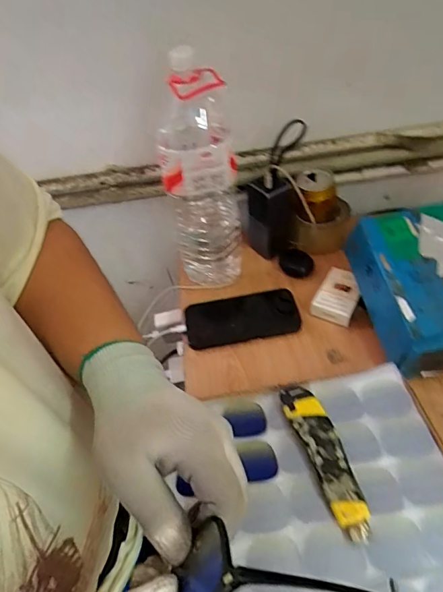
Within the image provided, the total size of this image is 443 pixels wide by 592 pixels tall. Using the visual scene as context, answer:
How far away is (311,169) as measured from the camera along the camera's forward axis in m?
0.679

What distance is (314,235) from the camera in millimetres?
693

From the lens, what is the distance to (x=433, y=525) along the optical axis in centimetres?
38.3

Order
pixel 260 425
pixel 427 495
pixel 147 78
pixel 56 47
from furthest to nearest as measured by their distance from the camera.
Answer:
pixel 56 47 → pixel 147 78 → pixel 260 425 → pixel 427 495

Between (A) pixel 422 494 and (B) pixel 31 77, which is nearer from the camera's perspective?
(A) pixel 422 494

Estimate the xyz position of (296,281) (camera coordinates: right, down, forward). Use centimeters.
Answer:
(12.0, -2.3, 67.6)

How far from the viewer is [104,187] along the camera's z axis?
0.671 metres

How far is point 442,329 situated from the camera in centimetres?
47.9

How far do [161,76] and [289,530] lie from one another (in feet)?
1.669

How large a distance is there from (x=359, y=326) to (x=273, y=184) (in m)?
0.244

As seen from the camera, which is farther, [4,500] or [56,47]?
[56,47]

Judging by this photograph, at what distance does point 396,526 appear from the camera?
0.385 meters

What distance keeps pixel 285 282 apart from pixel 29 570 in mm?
503

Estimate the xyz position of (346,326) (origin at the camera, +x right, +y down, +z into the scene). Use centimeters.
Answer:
(18.0, 4.4, 60.7)

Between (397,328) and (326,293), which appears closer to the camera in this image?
(397,328)

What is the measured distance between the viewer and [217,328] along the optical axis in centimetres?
76.4

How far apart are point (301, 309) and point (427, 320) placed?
0.192 metres

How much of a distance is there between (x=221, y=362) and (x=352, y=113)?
0.429 m

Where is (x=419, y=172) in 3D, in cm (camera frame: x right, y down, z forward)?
(34.5, -21.4, 73.5)

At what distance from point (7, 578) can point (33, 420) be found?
93mm

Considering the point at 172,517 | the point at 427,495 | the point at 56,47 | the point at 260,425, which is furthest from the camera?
the point at 56,47

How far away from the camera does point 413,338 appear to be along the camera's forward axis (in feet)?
1.572

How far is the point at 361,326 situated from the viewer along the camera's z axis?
609mm
